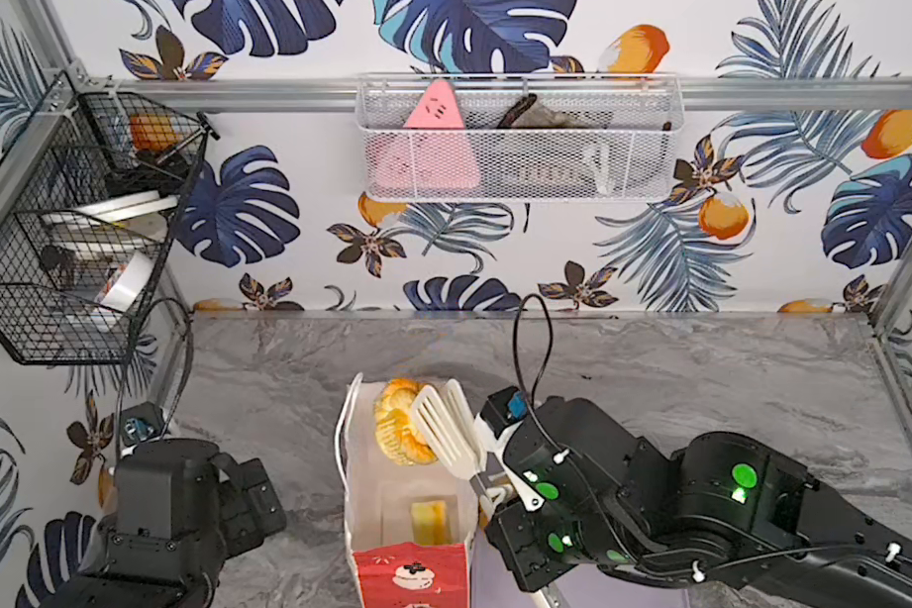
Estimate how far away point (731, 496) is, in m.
0.42
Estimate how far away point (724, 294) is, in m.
1.24
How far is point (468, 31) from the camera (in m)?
0.91
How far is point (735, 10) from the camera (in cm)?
88.8
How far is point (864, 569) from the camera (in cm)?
41.3
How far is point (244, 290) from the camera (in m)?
1.24
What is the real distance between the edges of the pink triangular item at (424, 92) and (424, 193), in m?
0.12
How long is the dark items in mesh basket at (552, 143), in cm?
18.0
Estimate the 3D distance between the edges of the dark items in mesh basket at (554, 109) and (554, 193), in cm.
11.1
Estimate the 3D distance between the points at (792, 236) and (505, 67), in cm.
51.5
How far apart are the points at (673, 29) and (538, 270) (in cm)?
41.6
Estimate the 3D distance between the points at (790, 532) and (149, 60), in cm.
93.3
